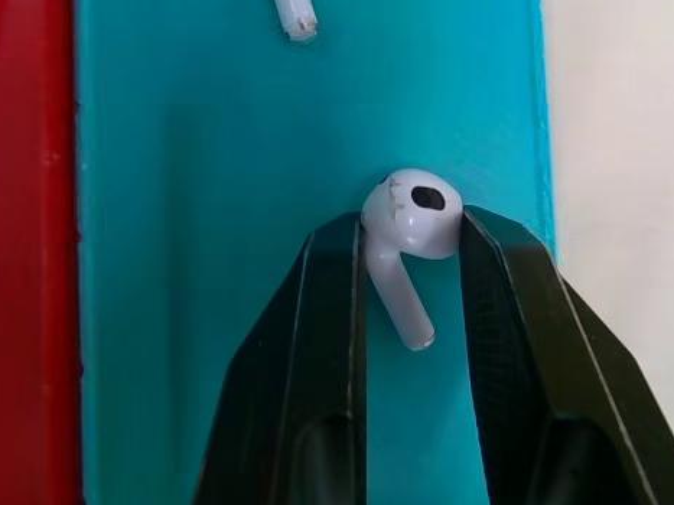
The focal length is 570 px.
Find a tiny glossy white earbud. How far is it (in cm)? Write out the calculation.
Position in the image: (410, 215)
Endpoints: (397, 331), (418, 171)
Span in the image = √((418 - 397)² + (331 - 171)²) = 161 px
True span ≈ 2.7 cm
Distance = focal length × true span / span in the image = 570 × 2.7 / 161 = 9.6 cm
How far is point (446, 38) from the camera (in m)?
0.11
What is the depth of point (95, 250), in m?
0.08
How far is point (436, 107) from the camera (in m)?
0.11
